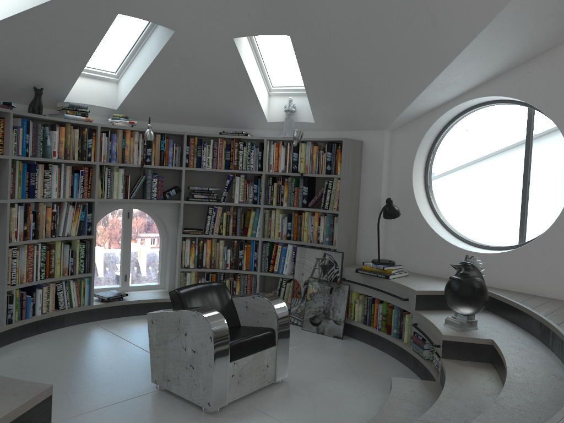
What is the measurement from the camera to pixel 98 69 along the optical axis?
5.12m

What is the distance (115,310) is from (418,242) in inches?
130

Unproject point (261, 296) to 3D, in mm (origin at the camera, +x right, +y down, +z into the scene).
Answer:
(-157, 781, 3824)

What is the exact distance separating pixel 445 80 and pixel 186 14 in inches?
94.5

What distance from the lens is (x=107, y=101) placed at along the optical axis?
17.2ft

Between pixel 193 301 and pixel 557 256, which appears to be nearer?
pixel 193 301

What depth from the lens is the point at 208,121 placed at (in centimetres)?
580

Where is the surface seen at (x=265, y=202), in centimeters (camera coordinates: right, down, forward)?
(-19, 6, 560)

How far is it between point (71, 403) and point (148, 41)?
11.0 ft

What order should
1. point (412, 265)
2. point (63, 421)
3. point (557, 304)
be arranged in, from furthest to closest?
point (412, 265) → point (557, 304) → point (63, 421)

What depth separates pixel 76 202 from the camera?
491 cm

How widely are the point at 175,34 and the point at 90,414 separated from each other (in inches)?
130

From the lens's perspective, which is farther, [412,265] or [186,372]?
[412,265]

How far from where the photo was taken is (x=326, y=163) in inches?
209

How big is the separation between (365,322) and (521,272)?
5.01 ft

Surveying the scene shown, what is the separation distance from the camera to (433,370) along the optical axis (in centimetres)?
377

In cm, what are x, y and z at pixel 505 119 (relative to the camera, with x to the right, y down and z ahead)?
(1544, -533, 3376)

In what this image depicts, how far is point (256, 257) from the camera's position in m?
5.63

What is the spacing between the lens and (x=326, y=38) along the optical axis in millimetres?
4358

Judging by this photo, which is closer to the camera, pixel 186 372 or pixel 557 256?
pixel 186 372

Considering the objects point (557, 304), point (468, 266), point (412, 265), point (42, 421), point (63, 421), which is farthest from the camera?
point (412, 265)

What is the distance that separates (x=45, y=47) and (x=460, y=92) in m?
3.73

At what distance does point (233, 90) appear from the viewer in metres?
5.33
